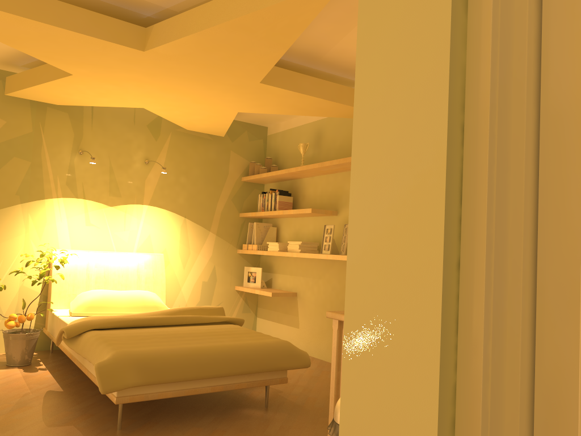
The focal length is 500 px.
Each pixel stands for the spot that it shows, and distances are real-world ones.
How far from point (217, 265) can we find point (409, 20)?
14.2 ft

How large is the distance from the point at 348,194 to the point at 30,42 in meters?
2.71

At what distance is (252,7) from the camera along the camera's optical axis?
2499 millimetres

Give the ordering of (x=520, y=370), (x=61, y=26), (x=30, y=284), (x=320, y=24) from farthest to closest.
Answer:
(x=30, y=284)
(x=320, y=24)
(x=61, y=26)
(x=520, y=370)

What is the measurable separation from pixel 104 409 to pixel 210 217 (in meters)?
2.67

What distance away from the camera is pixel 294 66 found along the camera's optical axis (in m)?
3.86

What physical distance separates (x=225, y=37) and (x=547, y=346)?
2317mm

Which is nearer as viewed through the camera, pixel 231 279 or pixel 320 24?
pixel 320 24

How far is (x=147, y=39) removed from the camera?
10.1 feet

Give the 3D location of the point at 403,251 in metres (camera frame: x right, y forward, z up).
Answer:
(0.29, 1.28, -0.08)

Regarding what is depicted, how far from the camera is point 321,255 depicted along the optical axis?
14.1ft

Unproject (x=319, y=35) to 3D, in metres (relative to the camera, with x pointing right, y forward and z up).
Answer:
(0.19, 3.29, 1.19)

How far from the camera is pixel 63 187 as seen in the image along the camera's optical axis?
4.56m

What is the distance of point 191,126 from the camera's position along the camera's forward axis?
493 centimetres

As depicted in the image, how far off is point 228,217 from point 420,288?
439 cm

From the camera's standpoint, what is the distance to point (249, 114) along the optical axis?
5325 millimetres

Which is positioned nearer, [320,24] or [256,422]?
[256,422]

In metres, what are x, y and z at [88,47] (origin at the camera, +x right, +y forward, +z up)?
(-1.23, 3.06, 1.04)

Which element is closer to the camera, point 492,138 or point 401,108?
point 492,138

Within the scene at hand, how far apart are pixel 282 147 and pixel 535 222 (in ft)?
14.5

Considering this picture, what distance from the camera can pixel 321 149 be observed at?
194 inches

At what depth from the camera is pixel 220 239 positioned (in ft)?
17.8

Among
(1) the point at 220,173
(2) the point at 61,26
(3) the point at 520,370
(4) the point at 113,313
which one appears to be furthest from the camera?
(1) the point at 220,173
